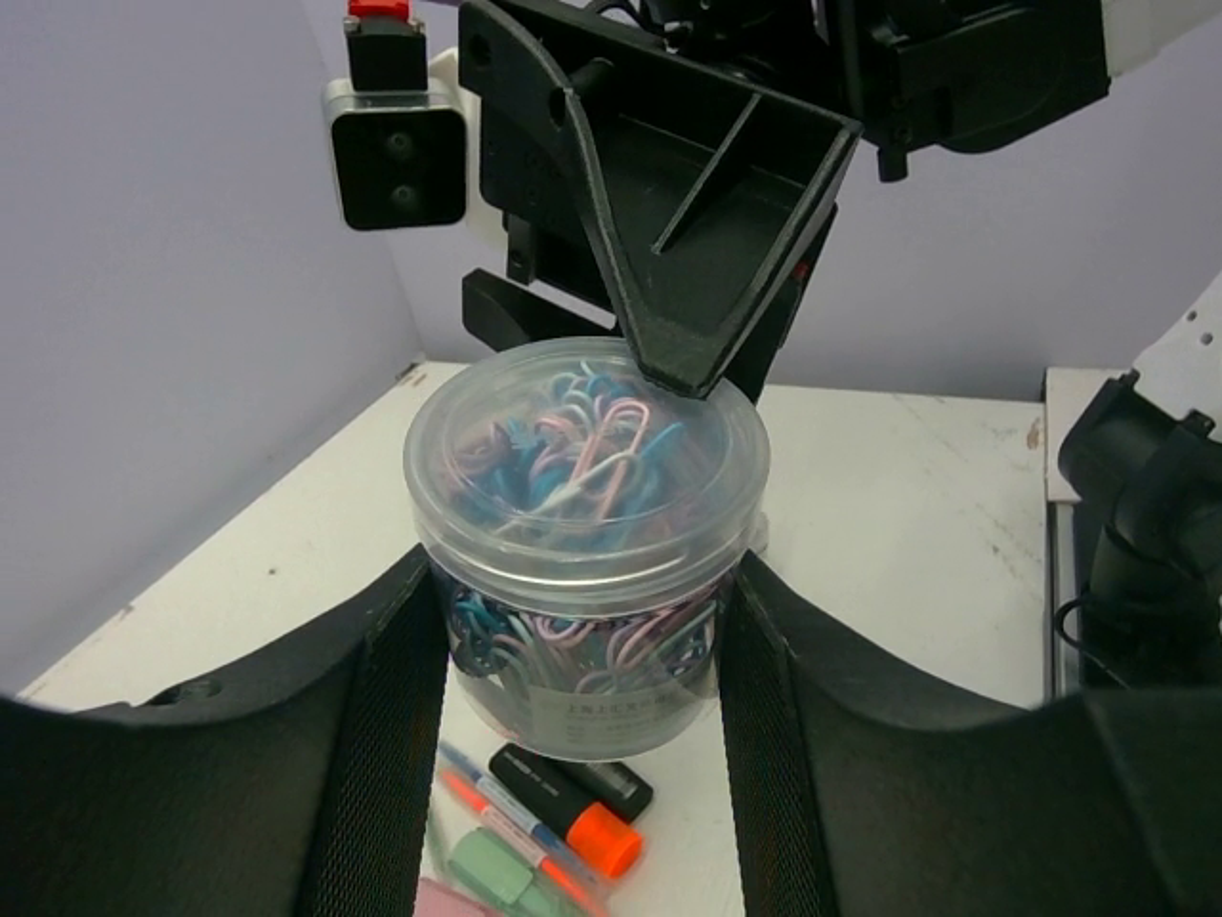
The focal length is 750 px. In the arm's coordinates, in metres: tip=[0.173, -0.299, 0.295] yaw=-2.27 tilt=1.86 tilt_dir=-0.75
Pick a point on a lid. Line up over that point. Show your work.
Lid: at (583, 449)
Spot straight below the gripper: (581, 587)
Gap right in the picture ≈ 0.010 m
Gap up in the picture ≈ -0.016 m, after correcting for the viewing angle (in raw pixels, the point is above the landing spot)
Picture right, in the arm's axes = (cos(yaw), sin(yaw)) = (cos(-2.27), sin(-2.27)) = (-0.644, -0.765)
Picture up, in the arm's axes = (-sin(yaw), cos(yaw)) = (0.765, -0.644)
Move = gap right × picture right + gap up × picture up = 0.010 × (-0.644, -0.765) + (-0.016) × (0.765, -0.644) = (-0.019, 0.003) m
Target = tip + move = (0.173, -0.299) + (-0.019, 0.003) = (0.154, -0.296) m
Length of the move = √((-0.019)² + 0.003²) = 0.019 m
Already lined up (within 0.02 m)? 0.019 < 0.02, so yes
